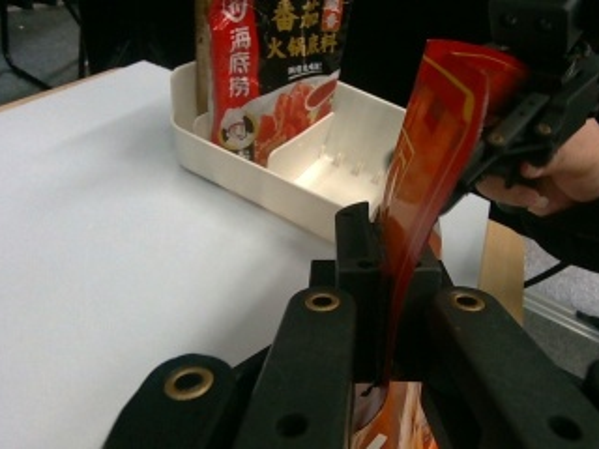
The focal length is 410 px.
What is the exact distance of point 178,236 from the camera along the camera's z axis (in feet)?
1.143

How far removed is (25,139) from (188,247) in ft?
0.681

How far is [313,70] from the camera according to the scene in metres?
0.384

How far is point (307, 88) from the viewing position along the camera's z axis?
39.0 centimetres

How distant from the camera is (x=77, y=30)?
2.042m

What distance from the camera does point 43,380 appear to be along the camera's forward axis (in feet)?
0.808

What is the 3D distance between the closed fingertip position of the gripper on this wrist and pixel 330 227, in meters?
0.246

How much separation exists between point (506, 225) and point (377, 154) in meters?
0.198

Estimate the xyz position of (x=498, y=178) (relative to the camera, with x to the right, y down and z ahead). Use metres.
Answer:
(0.124, -0.029, 0.243)

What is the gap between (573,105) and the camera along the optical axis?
0.646 feet

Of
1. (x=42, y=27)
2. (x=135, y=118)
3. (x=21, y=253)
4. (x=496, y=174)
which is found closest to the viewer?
(x=496, y=174)

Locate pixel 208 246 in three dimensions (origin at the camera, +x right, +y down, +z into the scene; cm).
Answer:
(-7.5, 1.8, 34.6)

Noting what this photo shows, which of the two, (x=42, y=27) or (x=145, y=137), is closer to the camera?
(x=145, y=137)

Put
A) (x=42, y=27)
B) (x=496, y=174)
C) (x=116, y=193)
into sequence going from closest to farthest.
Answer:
(x=496, y=174), (x=116, y=193), (x=42, y=27)

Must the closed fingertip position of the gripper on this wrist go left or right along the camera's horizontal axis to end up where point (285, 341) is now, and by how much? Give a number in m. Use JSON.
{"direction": "left", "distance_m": 0.022}

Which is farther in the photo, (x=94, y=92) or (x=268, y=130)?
(x=94, y=92)

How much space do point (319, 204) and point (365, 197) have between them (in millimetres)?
103

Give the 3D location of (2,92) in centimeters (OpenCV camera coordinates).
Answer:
(-108.0, -48.3, 156.1)

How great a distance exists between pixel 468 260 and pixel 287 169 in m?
0.201

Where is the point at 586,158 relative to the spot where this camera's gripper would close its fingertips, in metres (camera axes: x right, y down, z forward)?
(0.153, -0.047, 0.118)

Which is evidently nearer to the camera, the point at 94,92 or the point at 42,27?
the point at 94,92

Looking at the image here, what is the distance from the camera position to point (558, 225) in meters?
0.297

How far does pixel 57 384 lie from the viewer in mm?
246

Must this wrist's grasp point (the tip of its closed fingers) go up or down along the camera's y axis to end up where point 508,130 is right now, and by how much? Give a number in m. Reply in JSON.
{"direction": "up", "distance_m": 0.055}

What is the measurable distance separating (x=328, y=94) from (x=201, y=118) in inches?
5.06

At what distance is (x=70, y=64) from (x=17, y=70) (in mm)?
192

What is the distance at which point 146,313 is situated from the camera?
290 millimetres
